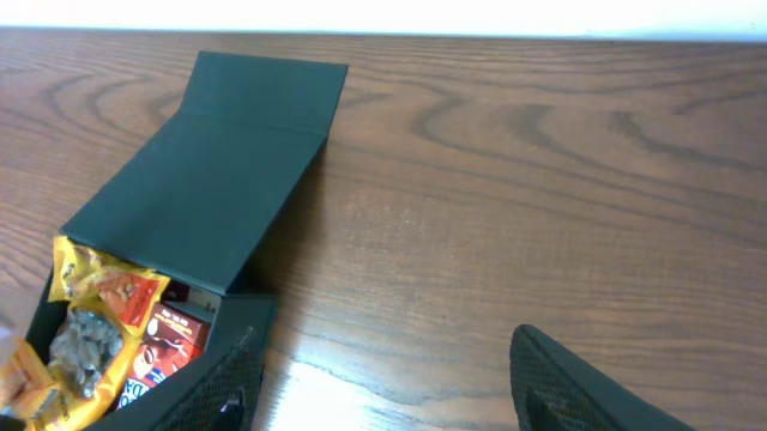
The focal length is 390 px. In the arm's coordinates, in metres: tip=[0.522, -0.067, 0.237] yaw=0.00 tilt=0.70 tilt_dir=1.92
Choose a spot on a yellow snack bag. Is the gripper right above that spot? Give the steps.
Yellow snack bag: at (91, 274)
Where the gripper would land: (462, 319)
Gap right in the image ≈ -0.321 m
Gap up in the image ≈ 0.035 m
Image right, in the arm's axes = (cos(yaw), sin(yaw)) = (cos(0.00), sin(0.00)) = (1.000, 0.000)
Image up, in the arm's axes = (-sin(yaw), cos(yaw)) = (0.000, 1.000)
Move = gap right × image right + gap up × image up = -0.321 × (1.000, 0.000) + 0.035 × (0.000, 1.000) = (-0.321, 0.035) m
New position = tip + move = (0.522, -0.067) + (-0.321, 0.035) = (0.201, -0.032) m
Distance to move = √((-0.321)² + 0.035²) = 0.323 m
Lined up (within 0.02 m)? 0.323 ≥ 0.02, so no
